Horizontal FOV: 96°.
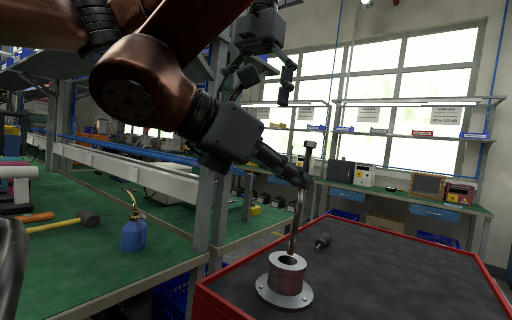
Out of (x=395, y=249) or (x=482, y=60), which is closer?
(x=395, y=249)

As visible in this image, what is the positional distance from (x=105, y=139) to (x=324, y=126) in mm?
3039

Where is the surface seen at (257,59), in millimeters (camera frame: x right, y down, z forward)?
(6, -395, 903)

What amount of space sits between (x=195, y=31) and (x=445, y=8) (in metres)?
4.111

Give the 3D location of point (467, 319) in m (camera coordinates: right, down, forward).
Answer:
(0.365, 0.275, 0.397)

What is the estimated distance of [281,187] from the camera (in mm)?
4322

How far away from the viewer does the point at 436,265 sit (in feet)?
1.960

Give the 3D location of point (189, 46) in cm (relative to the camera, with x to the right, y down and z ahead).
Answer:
(-7.7, -13.1, 26.6)

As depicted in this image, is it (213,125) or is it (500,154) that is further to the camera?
(500,154)

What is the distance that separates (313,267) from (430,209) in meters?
2.623

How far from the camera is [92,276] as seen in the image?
2.015 feet

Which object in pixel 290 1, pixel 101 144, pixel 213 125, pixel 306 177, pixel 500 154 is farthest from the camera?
pixel 500 154

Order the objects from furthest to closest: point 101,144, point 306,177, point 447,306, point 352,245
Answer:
point 101,144
point 352,245
point 447,306
point 306,177

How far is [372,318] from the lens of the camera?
373 mm

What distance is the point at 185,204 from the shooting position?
1274 mm

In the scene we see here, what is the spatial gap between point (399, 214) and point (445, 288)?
3211mm

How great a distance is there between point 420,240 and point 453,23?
358.4cm

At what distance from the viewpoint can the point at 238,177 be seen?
484.9 cm

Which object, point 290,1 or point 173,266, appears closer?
point 173,266

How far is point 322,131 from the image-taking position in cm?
359.4

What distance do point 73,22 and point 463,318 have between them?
0.825m

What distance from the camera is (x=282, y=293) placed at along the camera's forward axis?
383 millimetres

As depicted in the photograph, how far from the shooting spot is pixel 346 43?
12.284 feet
